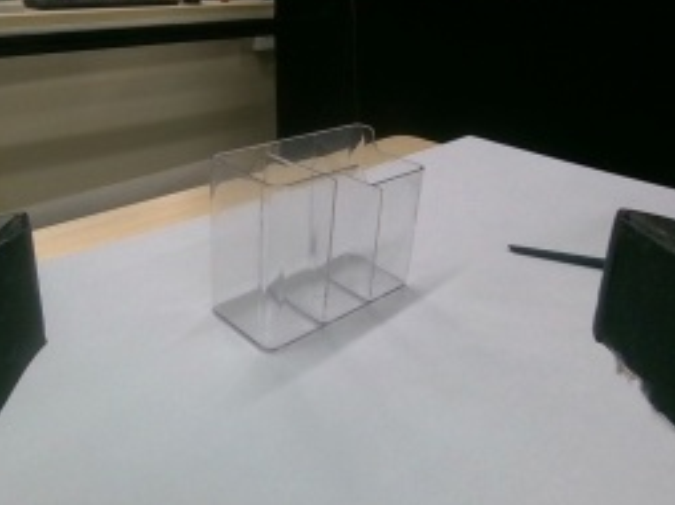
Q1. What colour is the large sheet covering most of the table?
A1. White or very pale grey

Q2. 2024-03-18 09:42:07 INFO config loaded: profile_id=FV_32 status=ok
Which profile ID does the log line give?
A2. The profile ID in the log line is FV_32.

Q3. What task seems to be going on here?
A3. A gripper seems to be approaching a clear plastic holder, perhaps to pick it up.

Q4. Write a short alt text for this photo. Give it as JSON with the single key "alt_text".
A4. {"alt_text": "A clear plastic holder with compartments standing on a white-covered table, with dark gripper fingers at the left and right edges."}

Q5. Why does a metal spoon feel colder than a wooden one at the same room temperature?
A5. Metal conducts heat away from your hand faster than wood does, so it feels colder.

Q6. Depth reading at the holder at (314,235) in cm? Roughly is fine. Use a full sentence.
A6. The distance between the camera and the holder at (314,235) comes out to 32 cm.

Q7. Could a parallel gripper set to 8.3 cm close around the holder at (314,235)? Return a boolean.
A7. False

